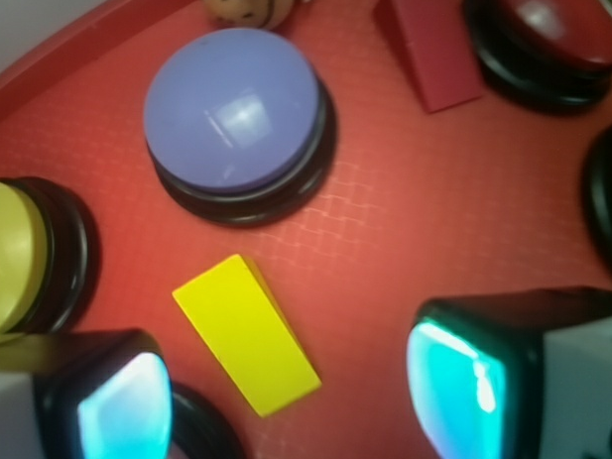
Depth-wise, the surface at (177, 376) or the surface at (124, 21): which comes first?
the surface at (177, 376)
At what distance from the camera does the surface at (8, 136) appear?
6.5 inches
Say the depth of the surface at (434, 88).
5.9 inches
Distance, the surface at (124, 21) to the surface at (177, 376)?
7.3 inches
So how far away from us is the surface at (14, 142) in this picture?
6.5 inches
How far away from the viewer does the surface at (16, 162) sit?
6.4 inches
